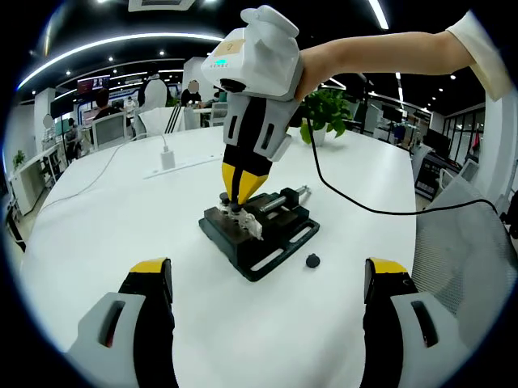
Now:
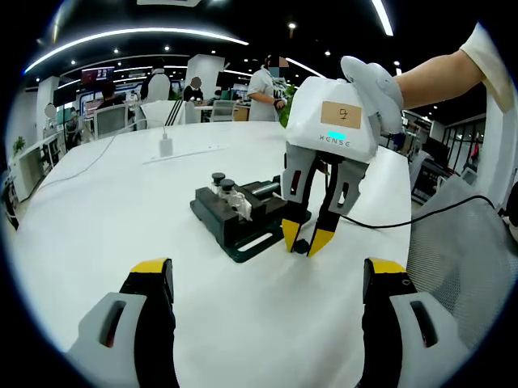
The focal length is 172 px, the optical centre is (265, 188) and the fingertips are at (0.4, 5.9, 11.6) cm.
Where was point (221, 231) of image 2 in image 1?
[234, 253]
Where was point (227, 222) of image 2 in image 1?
[239, 245]
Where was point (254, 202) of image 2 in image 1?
[264, 221]
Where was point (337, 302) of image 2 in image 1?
[342, 309]
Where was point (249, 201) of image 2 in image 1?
[259, 221]
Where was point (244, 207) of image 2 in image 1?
[255, 227]
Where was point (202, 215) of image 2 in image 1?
[213, 235]
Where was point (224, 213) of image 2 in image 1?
[236, 237]
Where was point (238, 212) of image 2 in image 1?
[249, 232]
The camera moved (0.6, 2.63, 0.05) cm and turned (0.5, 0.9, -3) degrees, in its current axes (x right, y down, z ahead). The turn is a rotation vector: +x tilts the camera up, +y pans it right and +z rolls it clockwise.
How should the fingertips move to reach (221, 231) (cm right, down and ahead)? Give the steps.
Same point in image 1: (234, 253)
Lens distortion: too large to triangulate
Depth ~ 18.5 cm
Right of the camera ~ -4.9 cm
Down from the camera ~ 4.9 cm
Offset = (right, down, depth) - fingertips = (-4.9, 4.9, 18.5) - (0.4, 5.9, 11.6) = (-5.3, -1.0, 6.9) cm
Between the fingers? no
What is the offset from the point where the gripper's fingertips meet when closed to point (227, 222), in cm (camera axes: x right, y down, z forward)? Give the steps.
Same point in image 1: (239, 245)
Lens distortion: too large to triangulate
Depth ~ 17.9 cm
Right of the camera ~ -4.1 cm
Down from the camera ~ 3.7 cm
Offset = (right, down, depth) - fingertips = (-4.1, 3.7, 17.9) - (0.4, 5.9, 11.6) = (-4.5, -2.2, 6.3) cm
Between the fingers? no
